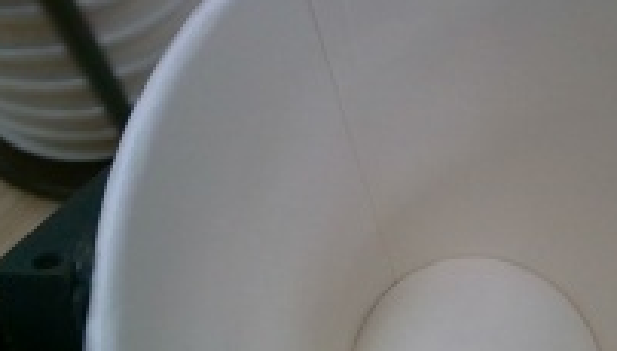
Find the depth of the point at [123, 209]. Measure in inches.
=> 2.7 inches.
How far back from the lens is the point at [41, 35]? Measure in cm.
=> 15.1 centimeters.
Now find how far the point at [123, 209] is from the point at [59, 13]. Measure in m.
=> 0.073 meters.
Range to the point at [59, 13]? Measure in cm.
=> 12.9 centimeters.
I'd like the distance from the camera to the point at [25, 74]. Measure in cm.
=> 16.5 centimeters.
